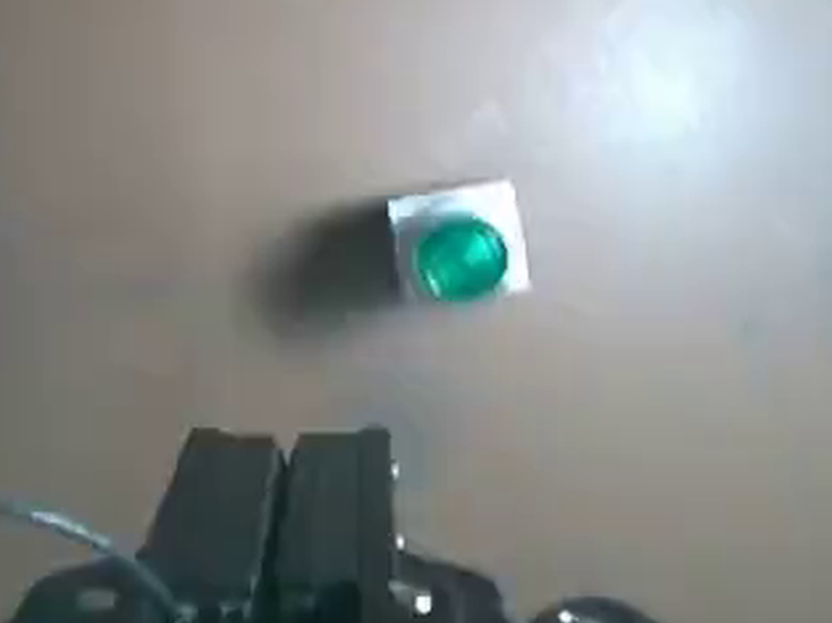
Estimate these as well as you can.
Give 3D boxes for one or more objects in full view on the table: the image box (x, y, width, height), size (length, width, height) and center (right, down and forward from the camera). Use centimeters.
1. white box with green button: [388, 180, 143, 124], [3.6, 3.1, 8.1], [1.2, -2.2, 30.0] cm

